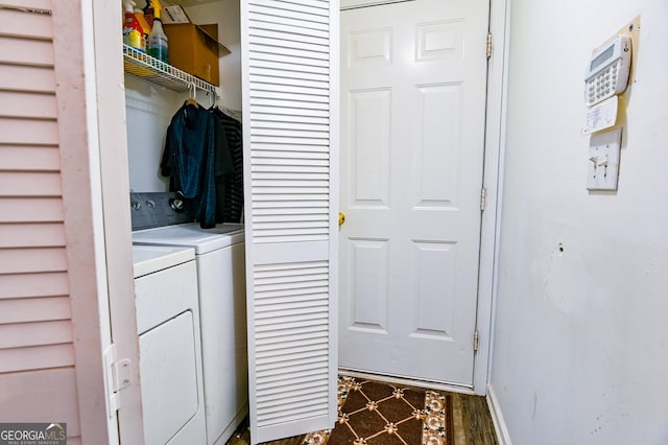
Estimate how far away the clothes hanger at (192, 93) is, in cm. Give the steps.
Edges: (194, 83), (188, 104)
Real size ≈ 11.7 cm
Apparent size = √((194 − 188)² + (104 − 83)²) = 22 px
Focal length ≈ 330 px
Distance = focal length × real size ÷ apparent size = 330 × 11.7 ÷ 22 = 175.5 cm
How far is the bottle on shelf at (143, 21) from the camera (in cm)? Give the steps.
Edges: (136, 8), (148, 33)
Real size ≈ 13.7 cm
Apparent size = √((148 − 136)² + (33 − 8)²) = 28 px
Distance = focal length × real size ÷ apparent size = 330 × 13.7 ÷ 28 = 161.5 cm
